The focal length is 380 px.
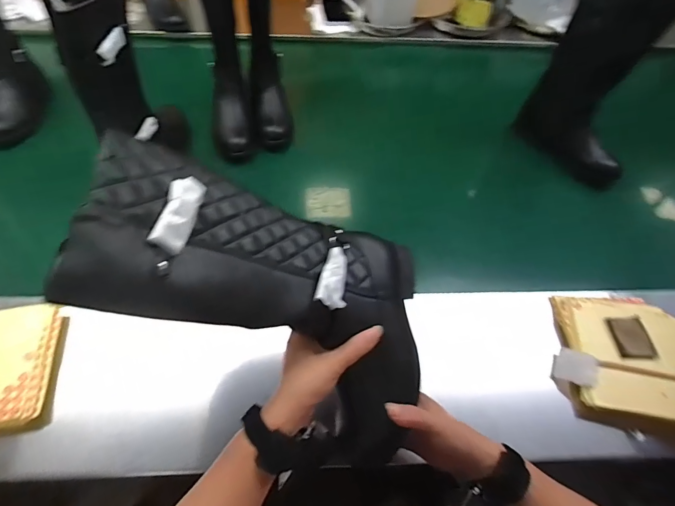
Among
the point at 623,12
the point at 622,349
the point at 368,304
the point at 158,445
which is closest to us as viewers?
the point at 368,304

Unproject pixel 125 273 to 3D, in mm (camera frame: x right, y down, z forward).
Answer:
(-159, 15, 276)

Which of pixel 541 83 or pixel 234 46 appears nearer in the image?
pixel 234 46

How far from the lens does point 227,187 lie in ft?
1.23

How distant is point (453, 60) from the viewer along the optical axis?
3.598 feet

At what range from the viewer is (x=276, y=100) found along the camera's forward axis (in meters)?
0.81

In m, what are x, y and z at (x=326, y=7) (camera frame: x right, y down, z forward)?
(-0.036, -0.755, 1.165)

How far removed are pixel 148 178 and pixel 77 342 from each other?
630 mm

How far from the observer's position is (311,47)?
1223mm

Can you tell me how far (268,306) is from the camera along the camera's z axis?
0.35 metres

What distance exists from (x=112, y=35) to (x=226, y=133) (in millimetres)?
293

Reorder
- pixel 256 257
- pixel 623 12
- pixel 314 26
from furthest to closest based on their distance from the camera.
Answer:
pixel 314 26, pixel 623 12, pixel 256 257

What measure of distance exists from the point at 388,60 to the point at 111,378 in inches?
44.97

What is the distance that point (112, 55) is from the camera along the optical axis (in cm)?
51.6

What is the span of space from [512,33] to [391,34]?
0.37 meters

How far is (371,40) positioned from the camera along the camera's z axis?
112.1 centimetres

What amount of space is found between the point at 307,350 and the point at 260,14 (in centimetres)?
64.6

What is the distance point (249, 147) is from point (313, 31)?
0.55 meters

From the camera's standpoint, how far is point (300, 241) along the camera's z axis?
1.308ft

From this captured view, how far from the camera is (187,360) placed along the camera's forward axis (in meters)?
0.88

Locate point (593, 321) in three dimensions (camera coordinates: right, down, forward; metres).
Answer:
(0.385, 0.105, 0.591)

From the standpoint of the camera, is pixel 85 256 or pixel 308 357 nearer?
pixel 85 256

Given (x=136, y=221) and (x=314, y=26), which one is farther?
(x=314, y=26)
